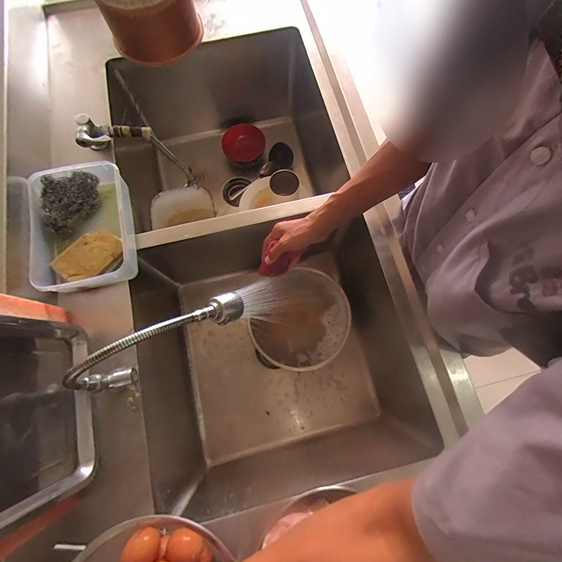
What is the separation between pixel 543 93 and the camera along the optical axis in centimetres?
18.9

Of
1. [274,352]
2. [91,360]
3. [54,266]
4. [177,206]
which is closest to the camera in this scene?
[91,360]

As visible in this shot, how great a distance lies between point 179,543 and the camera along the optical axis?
40.7 centimetres

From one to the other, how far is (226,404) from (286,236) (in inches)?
19.19

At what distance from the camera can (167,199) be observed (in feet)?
2.512

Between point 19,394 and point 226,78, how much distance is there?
93.0 cm

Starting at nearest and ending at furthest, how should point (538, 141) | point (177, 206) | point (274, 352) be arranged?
point (538, 141), point (274, 352), point (177, 206)

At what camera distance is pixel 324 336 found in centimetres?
72.7

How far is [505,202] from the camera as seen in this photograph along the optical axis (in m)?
0.229

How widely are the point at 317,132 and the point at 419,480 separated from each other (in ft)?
2.974

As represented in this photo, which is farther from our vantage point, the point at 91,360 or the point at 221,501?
the point at 221,501

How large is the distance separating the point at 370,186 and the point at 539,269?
0.336 metres

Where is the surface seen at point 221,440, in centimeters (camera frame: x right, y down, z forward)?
(-15.1, 40.9, 72.4)

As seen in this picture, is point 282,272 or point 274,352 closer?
point 282,272

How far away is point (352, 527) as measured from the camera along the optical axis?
0.876ft

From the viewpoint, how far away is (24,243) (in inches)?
20.40

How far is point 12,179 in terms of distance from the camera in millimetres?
524

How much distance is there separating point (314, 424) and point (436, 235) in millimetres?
594

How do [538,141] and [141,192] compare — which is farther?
[141,192]

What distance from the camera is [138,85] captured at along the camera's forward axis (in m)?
0.821

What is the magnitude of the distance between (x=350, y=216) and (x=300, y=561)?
48.0 centimetres

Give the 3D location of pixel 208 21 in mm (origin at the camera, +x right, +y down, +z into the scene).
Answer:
(-195, -699, 762)

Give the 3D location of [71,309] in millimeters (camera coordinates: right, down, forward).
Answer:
(-405, 56, 548)
